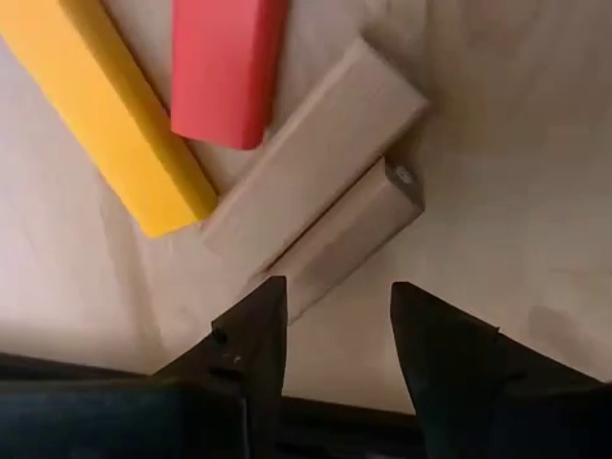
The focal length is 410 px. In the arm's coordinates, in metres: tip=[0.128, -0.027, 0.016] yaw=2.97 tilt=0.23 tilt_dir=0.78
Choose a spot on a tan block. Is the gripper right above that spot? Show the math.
Tan block: pixel (344, 235)
Where the gripper would land: (348, 264)
Gap right in the image ≈ -0.002 m
Gap up in the image ≈ 0.011 m
Image right, in the arm's axes = (cos(yaw), sin(yaw)) = (cos(2.97), sin(2.97)) = (-0.985, 0.171)
Image up, in the arm's axes = (-sin(yaw), cos(yaw)) = (-0.171, -0.985)
Move = gap right × image right + gap up × image up = -0.002 × (-0.985, 0.171) + 0.011 × (-0.171, -0.985) = (0.000, -0.011) m
New position = tip + move = (0.128, -0.027) + (0.000, -0.011) = (0.128, -0.038) m
Length of the move = √(0.000² + (-0.011)²) = 0.011 m
Lined up (within 0.02 m)? 0.011 < 0.02, so yes
